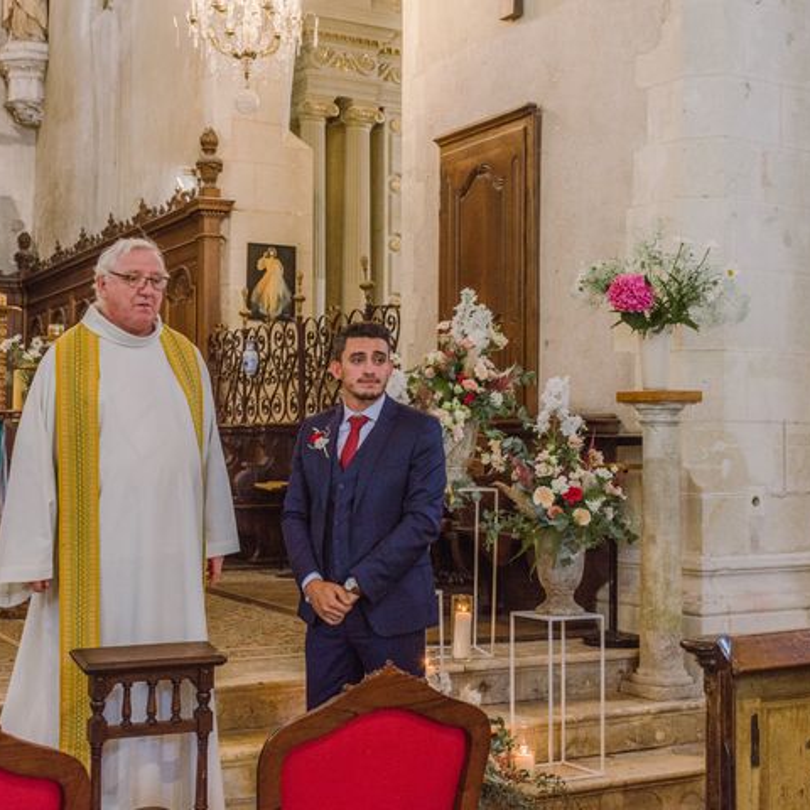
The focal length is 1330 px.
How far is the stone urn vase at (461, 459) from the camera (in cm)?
603.5
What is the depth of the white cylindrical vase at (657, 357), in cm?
591.8
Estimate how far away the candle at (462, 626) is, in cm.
570.7
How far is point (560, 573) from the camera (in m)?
5.828
